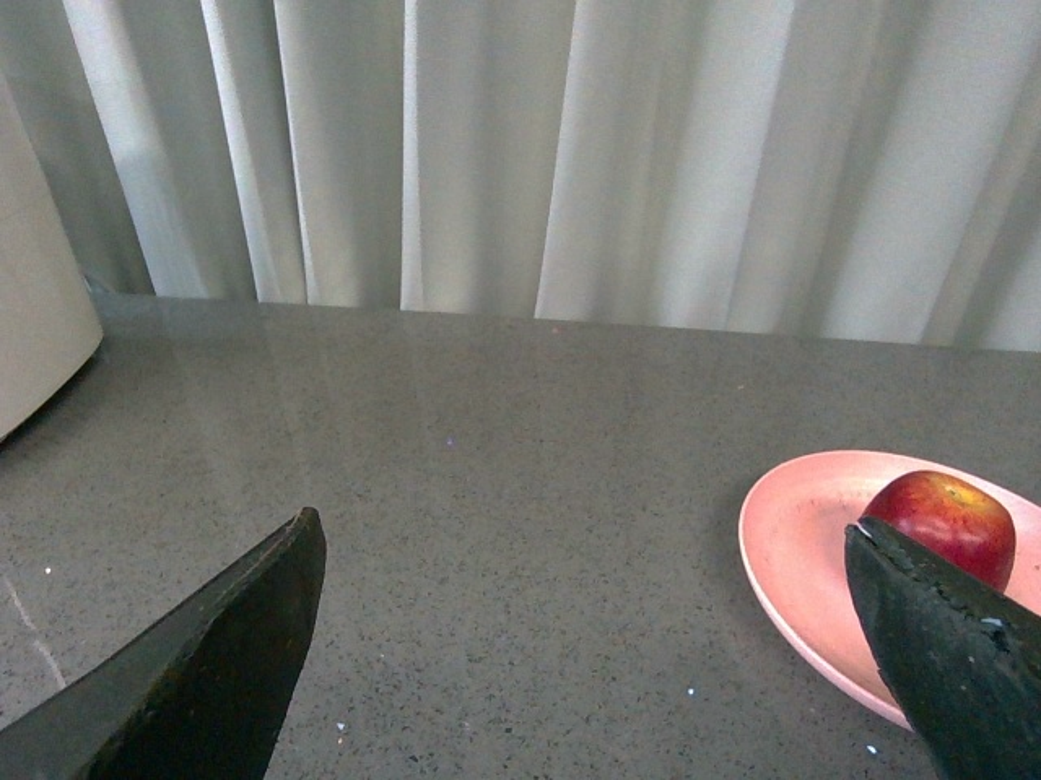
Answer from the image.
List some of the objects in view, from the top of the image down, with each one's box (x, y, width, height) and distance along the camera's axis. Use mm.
white curtain: [0, 0, 1041, 351], 625 mm
beige cylindrical object: [0, 75, 102, 364], 558 mm
pink plate: [738, 450, 303, 278], 446 mm
red apple: [864, 470, 153, 122], 353 mm

